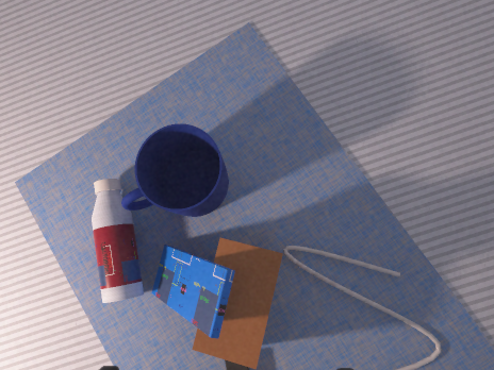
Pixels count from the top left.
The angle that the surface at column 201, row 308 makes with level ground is 51 degrees.
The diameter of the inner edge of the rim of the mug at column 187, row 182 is 8.3 cm.
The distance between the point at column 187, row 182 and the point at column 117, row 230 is 10.0 cm.
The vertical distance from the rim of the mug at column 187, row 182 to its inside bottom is 8.6 cm.
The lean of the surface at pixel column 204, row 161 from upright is 90 degrees.
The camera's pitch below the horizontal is 80 degrees.
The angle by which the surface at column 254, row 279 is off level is 0 degrees.
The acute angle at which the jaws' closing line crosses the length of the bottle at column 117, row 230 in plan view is 79 degrees.
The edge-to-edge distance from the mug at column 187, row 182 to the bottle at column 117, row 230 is 0.9 cm.
